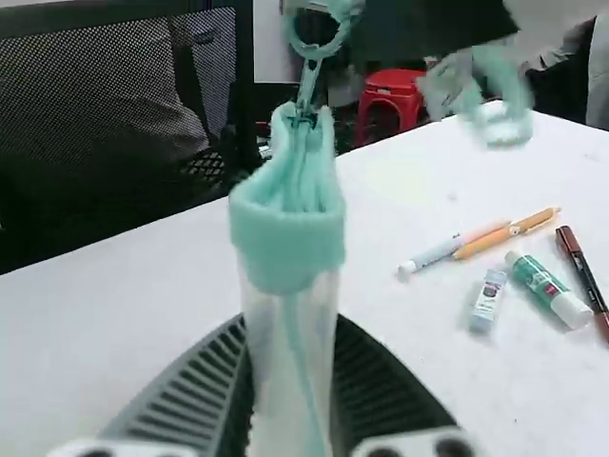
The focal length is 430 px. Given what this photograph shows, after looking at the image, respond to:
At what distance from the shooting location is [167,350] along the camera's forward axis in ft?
1.064

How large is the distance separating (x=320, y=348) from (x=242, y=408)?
0.090 ft

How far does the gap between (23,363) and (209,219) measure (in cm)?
20.0

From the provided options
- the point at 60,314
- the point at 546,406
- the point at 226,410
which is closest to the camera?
the point at 226,410

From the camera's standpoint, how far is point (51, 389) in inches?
12.34

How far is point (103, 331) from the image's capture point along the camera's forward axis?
0.349 metres

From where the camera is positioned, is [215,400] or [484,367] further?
[484,367]

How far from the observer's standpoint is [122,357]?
327 mm

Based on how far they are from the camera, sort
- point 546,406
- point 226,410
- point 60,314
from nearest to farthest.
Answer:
1. point 226,410
2. point 546,406
3. point 60,314

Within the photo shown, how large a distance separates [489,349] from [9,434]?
0.331 metres

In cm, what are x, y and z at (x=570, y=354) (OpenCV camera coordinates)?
(17.2, 7.9, 27.8)

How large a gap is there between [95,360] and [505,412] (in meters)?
0.287

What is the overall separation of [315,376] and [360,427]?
0.024 meters

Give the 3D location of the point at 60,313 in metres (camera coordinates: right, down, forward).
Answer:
(-0.210, 0.070, 0.373)

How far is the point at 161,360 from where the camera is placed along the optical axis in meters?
0.318

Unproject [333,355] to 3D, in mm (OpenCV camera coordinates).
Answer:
(9, 38, 133)

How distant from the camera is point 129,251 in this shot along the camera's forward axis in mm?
425

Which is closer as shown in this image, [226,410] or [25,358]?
[226,410]

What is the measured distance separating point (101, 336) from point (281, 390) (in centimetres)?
26.7

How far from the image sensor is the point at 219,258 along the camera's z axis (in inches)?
15.62

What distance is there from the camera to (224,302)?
35.5cm

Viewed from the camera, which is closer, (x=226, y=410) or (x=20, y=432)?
(x=226, y=410)

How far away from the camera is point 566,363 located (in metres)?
0.274
